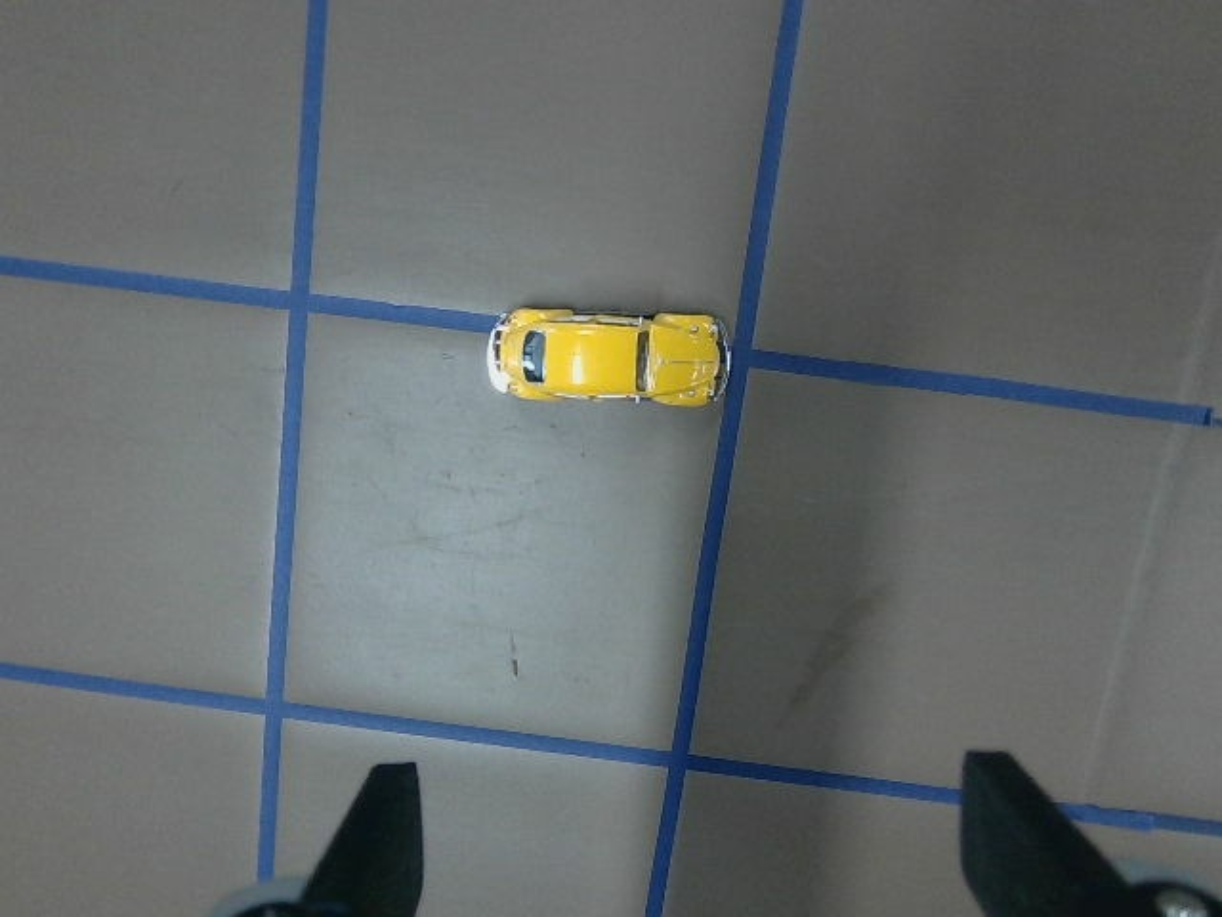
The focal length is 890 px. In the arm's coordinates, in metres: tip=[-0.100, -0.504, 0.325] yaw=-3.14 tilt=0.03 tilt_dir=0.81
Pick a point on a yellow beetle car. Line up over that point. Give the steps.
Yellow beetle car: pixel (548, 354)
Going straight down, the gripper lands at: (657, 482)
Error right in the image ~ -0.053 m
Error up in the image ~ 0.072 m
Image right, in the arm's axes = (cos(yaw), sin(yaw)) = (cos(-3.14), sin(-3.14)) = (-1.000, -0.002)
Image up, in the arm's axes = (-sin(yaw), cos(yaw)) = (0.002, -1.000)
Move = error right * image right + error up * image up = -0.053 * (-1.000, -0.002) + 0.072 * (0.002, -1.000) = (0.053, -0.072) m
Goal = tip + move = (-0.100, -0.504) + (0.053, -0.072) = (-0.047, -0.576) m
Distance to move = sqrt(0.053**2 + (-0.072)**2) = 0.089 m
Lined up before the move (within 0.02 m)? 0.089 >= 0.02, so no
